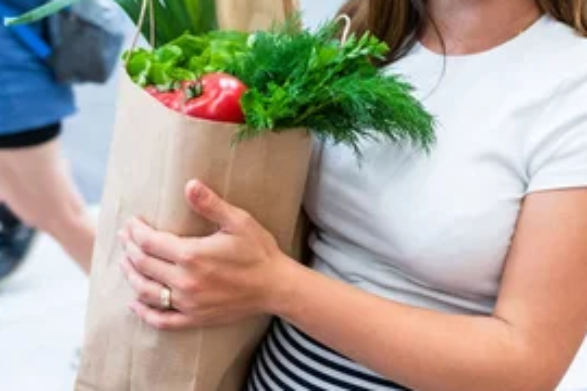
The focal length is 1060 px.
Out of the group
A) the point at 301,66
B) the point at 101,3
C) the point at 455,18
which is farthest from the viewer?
the point at 101,3

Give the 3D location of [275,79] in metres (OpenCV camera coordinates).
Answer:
(-0.02, -0.10, 0.94)

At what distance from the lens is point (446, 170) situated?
40.3 inches

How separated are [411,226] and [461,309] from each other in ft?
0.35

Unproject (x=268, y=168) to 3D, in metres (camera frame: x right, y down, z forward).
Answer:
(-0.02, -0.03, 0.98)

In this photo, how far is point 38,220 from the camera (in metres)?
2.44

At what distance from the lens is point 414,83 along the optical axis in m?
1.10

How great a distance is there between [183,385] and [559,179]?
1.41 feet

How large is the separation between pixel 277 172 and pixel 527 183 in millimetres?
239

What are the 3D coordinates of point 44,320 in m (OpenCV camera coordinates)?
(-0.65, 0.33, 2.91)

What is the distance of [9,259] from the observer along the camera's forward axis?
3.07 metres

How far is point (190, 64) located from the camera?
1015 millimetres

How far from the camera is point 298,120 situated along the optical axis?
3.12ft

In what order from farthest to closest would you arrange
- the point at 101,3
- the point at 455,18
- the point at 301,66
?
1. the point at 101,3
2. the point at 455,18
3. the point at 301,66

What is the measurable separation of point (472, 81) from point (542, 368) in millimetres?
290

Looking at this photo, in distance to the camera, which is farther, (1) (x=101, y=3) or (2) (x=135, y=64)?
(1) (x=101, y=3)

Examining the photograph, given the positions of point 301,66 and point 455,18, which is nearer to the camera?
point 301,66

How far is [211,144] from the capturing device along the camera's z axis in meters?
0.95

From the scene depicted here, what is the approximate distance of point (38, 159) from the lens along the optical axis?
2.35 meters

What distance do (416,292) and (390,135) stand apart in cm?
17

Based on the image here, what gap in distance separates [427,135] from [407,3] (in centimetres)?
22

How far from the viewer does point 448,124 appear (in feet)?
3.42

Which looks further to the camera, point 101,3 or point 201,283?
point 101,3
